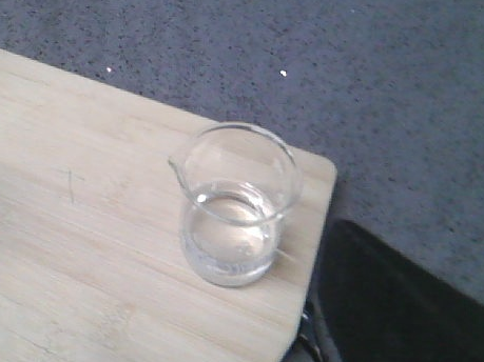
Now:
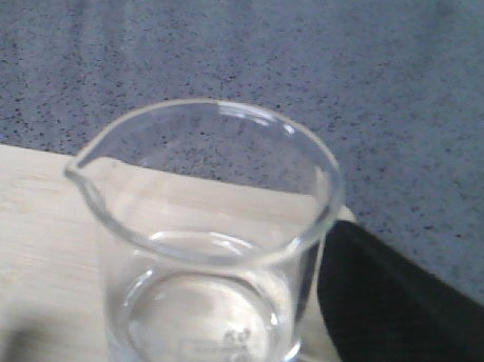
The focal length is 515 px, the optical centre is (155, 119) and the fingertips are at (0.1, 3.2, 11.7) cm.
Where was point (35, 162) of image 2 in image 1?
[137, 105]
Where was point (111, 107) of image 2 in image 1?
[188, 52]
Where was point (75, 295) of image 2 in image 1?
[162, 200]
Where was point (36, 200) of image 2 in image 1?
[139, 134]
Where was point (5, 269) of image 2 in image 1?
[123, 179]
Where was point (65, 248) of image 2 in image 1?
[156, 171]
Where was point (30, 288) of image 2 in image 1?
[137, 193]
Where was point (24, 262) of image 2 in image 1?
[134, 176]
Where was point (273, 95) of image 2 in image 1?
[314, 52]
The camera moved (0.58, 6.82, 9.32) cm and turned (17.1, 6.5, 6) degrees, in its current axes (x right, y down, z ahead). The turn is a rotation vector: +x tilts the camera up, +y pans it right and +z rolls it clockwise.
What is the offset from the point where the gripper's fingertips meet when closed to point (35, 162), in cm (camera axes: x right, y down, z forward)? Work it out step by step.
In image 1: (137, 105)
Lens distortion: small
Corrected for the turn = (137, 105) rotated by (-17.1, -6.5, -6) degrees = (83, 268)
Disparity in y = 268 - 162 = 106 px
Pixels from centre = 268 - 119 = 149 px
Depth = (focal length * move down - pixels from centre * move ahead) / disparity = (515 * 6.82 - 149 * 9.32) / 106 = (3512.3 - 1388.68) / 106 = 2123.62 / 106 = 20.0 cm
Right of the camera = (x - centre x) * depth / focal length = (35 - 155) * 20.0 / 515 = -4.7 cm
Down from the camera = (y - centre y) * depth / focal length = (162 - 119) * 20.0 / 515 = 1.7 cm
From the fingertips = (right, down, depth) - fingertips = (-4.7, 1.7, 20.0) - (0.1, 3.2, 11.7) = (-4.8, -1.5, 8.3) cm
Between the fingers? no
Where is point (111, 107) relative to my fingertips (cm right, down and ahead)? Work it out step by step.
In image 1: (188, 52)
Lens distortion: small
Corrected for the turn = (188, 52) rotated by (-17.1, -6.5, -6) degrees = (130, 207)
Disparity in y = 207 - 107 = 100 px
Pixels from centre = 207 - 119 = 88 px
Depth = (focal length * move down - pixels from centre * move ahead) / disparity = (515 * 6.82 - 88 * 9.32) / 100 = (3512.3 - 820.16) / 100 = 2692.14 / 100 = 26.9 cm
Right of the camera = (x - centre x) * depth / focal length = (111 - 155) * 26.9 / 515 = -2.3 cm
Down from the camera = (y - centre y) * depth / focal length = (107 - 119) * 26.9 / 515 = -0.6 cm
From the fingertips = (right, down, depth) - fingertips = (-2.3, -0.6, 26.9) - (0.1, 3.2, 11.7) = (-2.4, -3.8, 15.2) cm
Between the fingers? no
